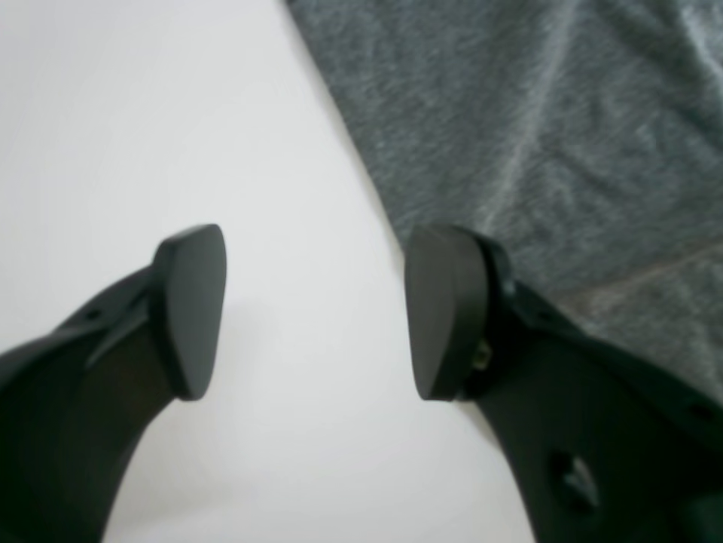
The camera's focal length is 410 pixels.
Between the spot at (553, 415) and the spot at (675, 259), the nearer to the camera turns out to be the spot at (553, 415).
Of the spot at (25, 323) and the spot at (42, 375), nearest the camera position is the spot at (42, 375).
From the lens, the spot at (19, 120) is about 22 cm away.
